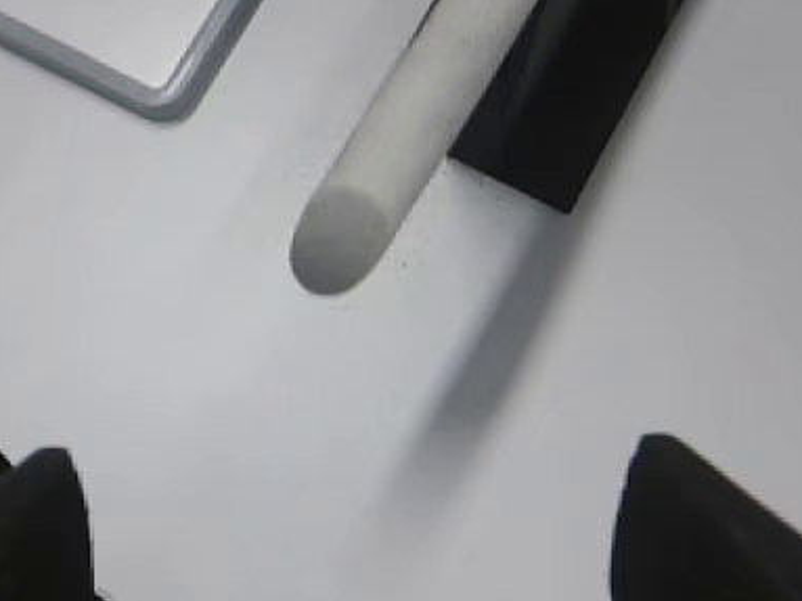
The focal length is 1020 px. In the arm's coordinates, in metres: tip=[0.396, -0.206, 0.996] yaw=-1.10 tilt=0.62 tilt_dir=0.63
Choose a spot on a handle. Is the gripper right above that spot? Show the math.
Handle: pixel (436, 80)
Spot straight below the gripper: (421, 513)
Gap right in the image ≈ 0.010 m
Gap up in the image ≈ 0.084 m
Image right, in the arm's axes = (cos(yaw), sin(yaw)) = (cos(-1.10), sin(-1.10)) = (0.454, -0.891)
Image up, in the arm's axes = (-sin(yaw), cos(yaw)) = (0.891, 0.454)
Move = gap right * image right + gap up * image up = 0.010 * (0.454, -0.891) + 0.084 * (0.891, 0.454) = (0.079, 0.029) m
New position = tip + move = (0.396, -0.206) + (0.079, 0.029) = (0.475, -0.177) m
Distance to move = sqrt(0.079^2 + 0.029^2) = 0.084 m
Lined up (within 0.02 m)? 0.084 >= 0.02, so no
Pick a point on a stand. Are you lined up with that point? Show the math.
Stand: pixel (614, 36)
Spot straight below the gripper: (421, 513)
Gap right in the image ≈ 0.068 m
Gap up in the image ≈ 0.155 m
Image right, in the arm's axes = (cos(yaw), sin(yaw)) = (cos(-1.10), sin(-1.10)) = (0.454, -0.891)
Image up, in the arm's axes = (-sin(yaw), cos(yaw)) = (0.891, 0.454)
Move = gap right * image right + gap up * image up = 0.068 * (0.454, -0.891) + 0.155 * (0.891, 0.454) = (0.169, 0.010) m
New position = tip + move = (0.396, -0.206) + (0.169, 0.010) = (0.565, -0.196) m
Distance to move = sqrt(0.169^2 + 0.010^2) = 0.169 m
Lined up (within 0.02 m)? 0.169 >= 0.02, so no
